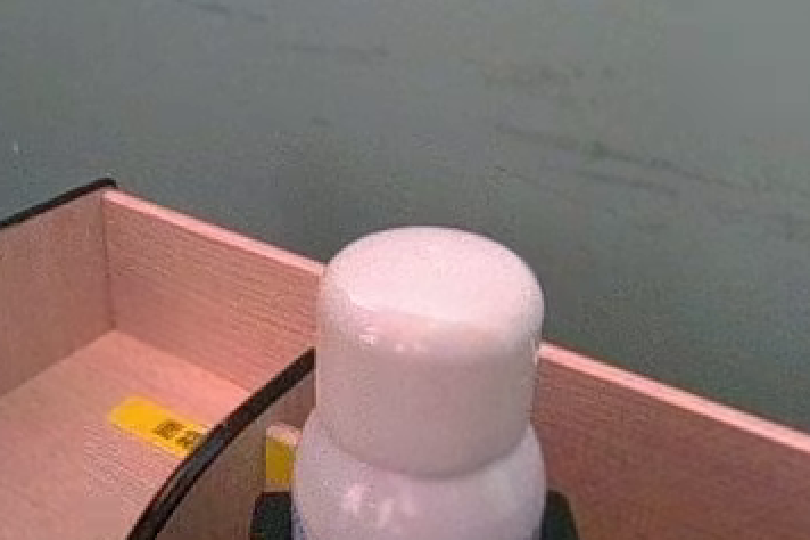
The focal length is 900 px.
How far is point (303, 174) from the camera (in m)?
0.360
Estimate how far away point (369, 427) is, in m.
0.126
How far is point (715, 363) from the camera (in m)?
0.284
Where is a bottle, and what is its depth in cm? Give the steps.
Position in the image: (417, 491)
Edges: (294, 475), (542, 472)
Size in the image = sqrt((542 - 294)**2 + (475 - 472)**2) = 248 px
Real size ~ 3.8 cm
Depth = focal length * real size / size in the image = 900 * 3.8 / 248 = 13.8 cm
